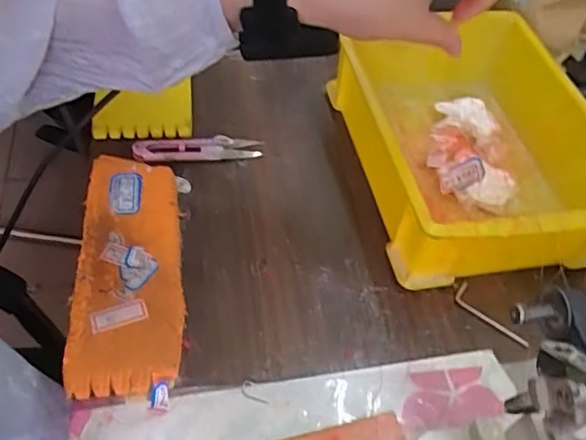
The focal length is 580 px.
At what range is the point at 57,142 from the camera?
1.12m

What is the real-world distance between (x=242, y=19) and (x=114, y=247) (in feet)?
0.58

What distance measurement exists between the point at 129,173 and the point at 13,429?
0.638 ft

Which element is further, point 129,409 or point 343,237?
point 343,237

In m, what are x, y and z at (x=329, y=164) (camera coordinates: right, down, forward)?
(0.031, -0.048, 0.491)

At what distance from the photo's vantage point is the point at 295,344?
1.245 feet

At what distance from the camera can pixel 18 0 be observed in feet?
1.07

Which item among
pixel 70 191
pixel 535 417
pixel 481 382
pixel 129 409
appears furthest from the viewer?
pixel 70 191

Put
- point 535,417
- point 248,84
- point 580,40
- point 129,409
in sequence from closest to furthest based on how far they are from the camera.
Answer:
point 535,417 → point 129,409 → point 248,84 → point 580,40

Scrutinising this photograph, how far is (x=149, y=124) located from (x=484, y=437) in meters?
0.34

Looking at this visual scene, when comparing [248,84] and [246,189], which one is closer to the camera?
[246,189]

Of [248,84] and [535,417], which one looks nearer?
[535,417]

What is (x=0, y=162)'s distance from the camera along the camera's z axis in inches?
47.19

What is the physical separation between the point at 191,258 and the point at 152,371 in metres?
0.10

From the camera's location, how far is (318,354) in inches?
14.80

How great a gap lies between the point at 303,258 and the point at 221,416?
5.10 inches

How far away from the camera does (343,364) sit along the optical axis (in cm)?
37.2

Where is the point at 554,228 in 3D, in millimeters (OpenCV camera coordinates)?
(169, 5, 371)

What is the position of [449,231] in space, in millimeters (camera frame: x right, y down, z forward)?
(96, 7, 356)

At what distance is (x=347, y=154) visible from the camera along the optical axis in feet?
1.64

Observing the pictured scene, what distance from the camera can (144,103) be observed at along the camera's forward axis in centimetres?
46.8

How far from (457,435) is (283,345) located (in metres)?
0.12

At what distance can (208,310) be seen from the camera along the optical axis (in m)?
0.39
